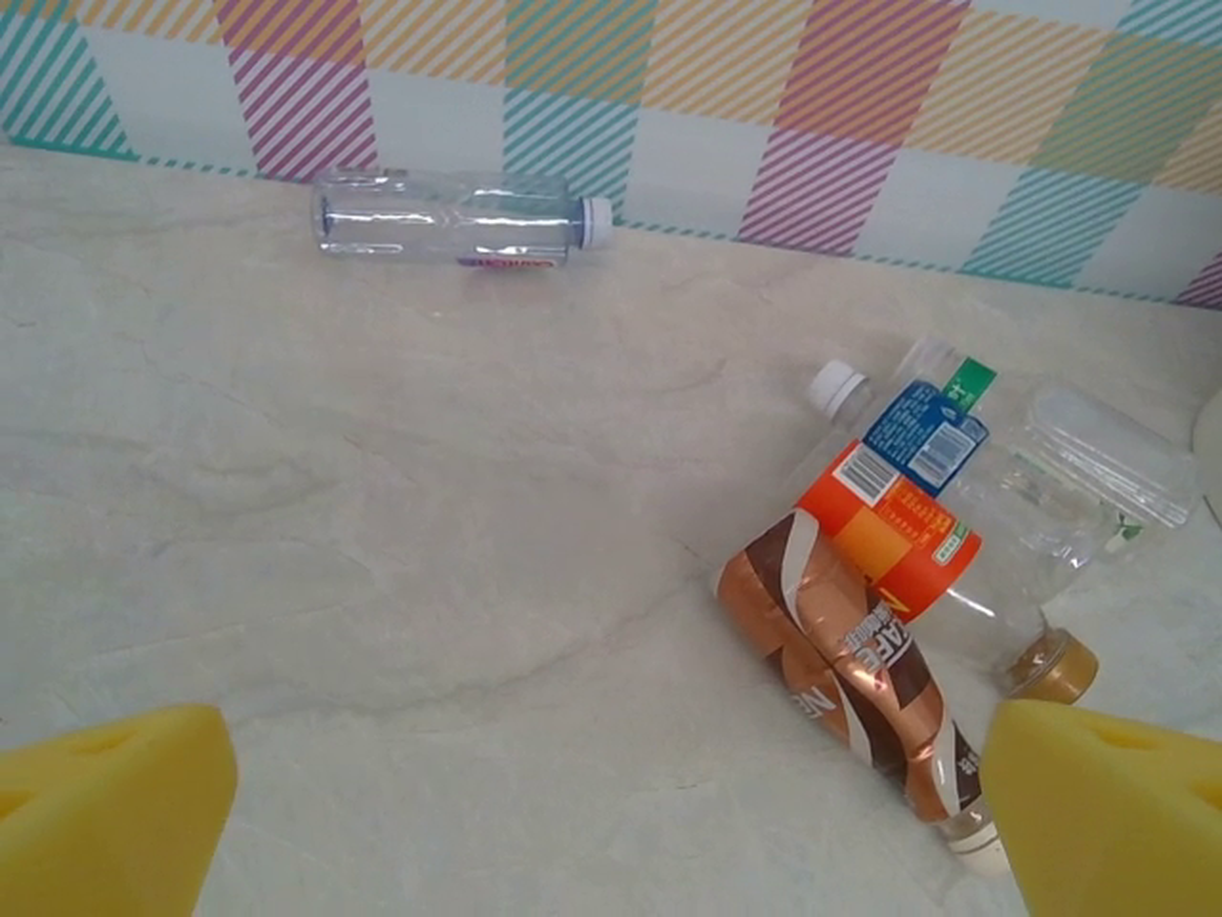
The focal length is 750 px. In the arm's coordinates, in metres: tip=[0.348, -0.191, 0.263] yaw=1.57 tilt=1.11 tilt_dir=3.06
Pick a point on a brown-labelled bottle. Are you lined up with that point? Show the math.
Brown-labelled bottle: at (850, 661)
Going straight down, the gripper lands: below the image
Error right in the image ≈ 0.132 m
Error up in the image ≈ 0.089 m
Image right, in the arm's axes = (cos(yaw), sin(yaw)) = (cos(1.57), sin(1.57)) = (0.001, 1.000)
Image up, in the arm's axes = (-sin(yaw), cos(yaw)) = (-1.000, 0.001)
Move = error right × image right + error up × image up = 0.132 × (0.001, 1.000) + 0.089 × (-1.000, 0.001) = (-0.089, 0.132) m
Goal = tip + move = (0.348, -0.191) + (-0.089, 0.132) = (0.259, -0.059) m
Length of the move = √((-0.089)² + 0.132²) = 0.159 m
Lined up (within 0.02 m)? 0.159 ≥ 0.02, so no
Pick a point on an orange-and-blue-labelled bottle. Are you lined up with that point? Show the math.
Orange-and-blue-labelled bottle: at (898, 507)
Going straight down, the gripper lands: below the image
Error right in the image ≈ 0.166 m
Error up in the image ≈ 0.161 m
Image right, in the arm's axes = (cos(yaw), sin(yaw)) = (cos(1.57), sin(1.57)) = (0.001, 1.000)
Image up, in the arm's axes = (-sin(yaw), cos(yaw)) = (-1.000, 0.001)
Move = error right × image right + error up × image up = 0.166 × (0.001, 1.000) + 0.161 × (-1.000, 0.001) = (-0.161, 0.166) m
Goal = tip + move = (0.348, -0.191) + (-0.161, 0.166) = (0.187, -0.025) m
Length of the move = √((-0.161)² + 0.166²) = 0.231 m
Lined up (within 0.02 m)? 0.231 ≥ 0.02, so no
